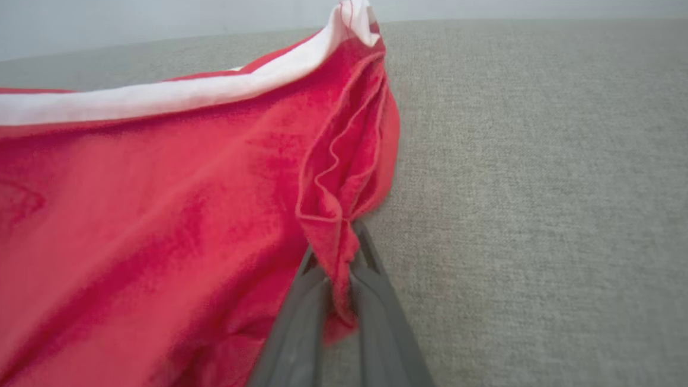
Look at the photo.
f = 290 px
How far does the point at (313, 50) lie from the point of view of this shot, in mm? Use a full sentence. Along the camera's viewing axis, the point at (313, 50) is 147 millimetres out.
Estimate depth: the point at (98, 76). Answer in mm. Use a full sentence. The point at (98, 76) lies at roughly 238 millimetres from the camera.
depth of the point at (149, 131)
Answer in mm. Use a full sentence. The point at (149, 131) appears at a camera distance of 152 millimetres.
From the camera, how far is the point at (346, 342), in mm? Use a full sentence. The point at (346, 342) is at a depth of 89 millimetres.
